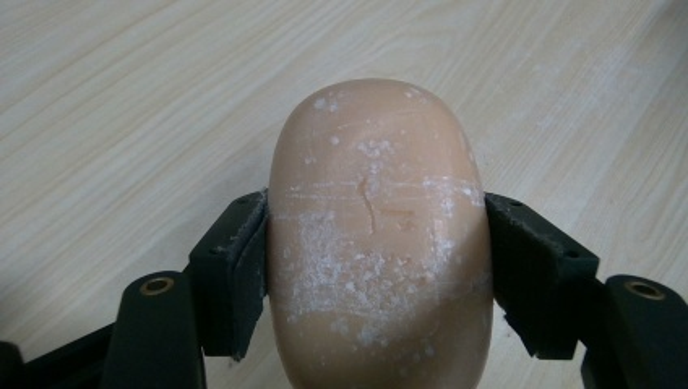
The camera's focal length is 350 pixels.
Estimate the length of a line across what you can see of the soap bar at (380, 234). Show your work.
Real size ≈ 5.1 cm
Edge pixels: (268, 234), (487, 234)
Size in the image = 487 - 268 = 219 px
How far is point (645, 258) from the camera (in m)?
0.195
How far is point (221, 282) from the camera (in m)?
0.067
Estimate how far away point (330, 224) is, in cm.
7.6
